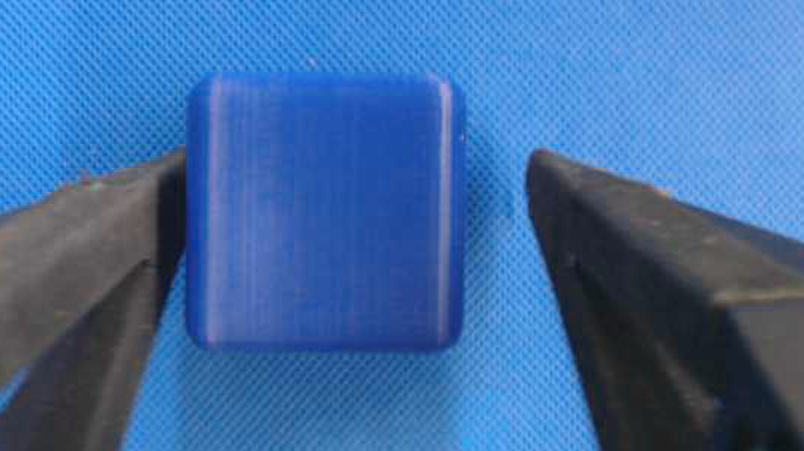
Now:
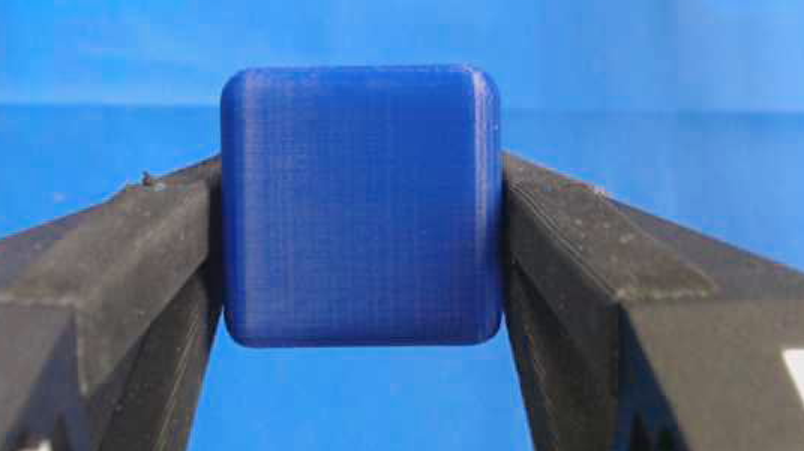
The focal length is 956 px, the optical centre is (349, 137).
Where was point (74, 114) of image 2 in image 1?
out of view
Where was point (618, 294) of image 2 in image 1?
on the gripper
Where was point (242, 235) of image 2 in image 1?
moved
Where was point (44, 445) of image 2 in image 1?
on the gripper
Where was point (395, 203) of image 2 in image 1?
moved
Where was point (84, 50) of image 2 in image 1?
out of view
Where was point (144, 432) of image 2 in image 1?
on the gripper
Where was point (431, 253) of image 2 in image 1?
moved
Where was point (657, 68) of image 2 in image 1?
out of view
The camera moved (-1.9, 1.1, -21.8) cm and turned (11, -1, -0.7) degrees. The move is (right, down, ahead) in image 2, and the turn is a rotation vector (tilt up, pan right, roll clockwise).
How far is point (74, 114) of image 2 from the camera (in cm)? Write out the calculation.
In image 1: out of view, so can't triangulate
Depth ≈ 40.3 cm
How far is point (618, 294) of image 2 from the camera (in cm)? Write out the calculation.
In image 1: it moves with the camera, so can't triangulate
Depth ≈ 9.5 cm
